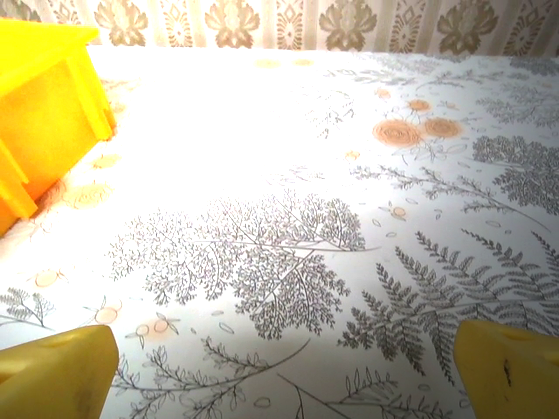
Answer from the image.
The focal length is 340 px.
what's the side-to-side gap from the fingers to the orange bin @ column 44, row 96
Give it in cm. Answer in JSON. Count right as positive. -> {"right_cm": -15.3}
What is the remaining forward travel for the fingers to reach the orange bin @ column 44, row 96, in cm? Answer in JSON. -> {"estimate_cm": 15.9}
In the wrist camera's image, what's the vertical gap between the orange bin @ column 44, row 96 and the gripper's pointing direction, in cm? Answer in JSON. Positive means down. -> {"down_cm": -4.6}
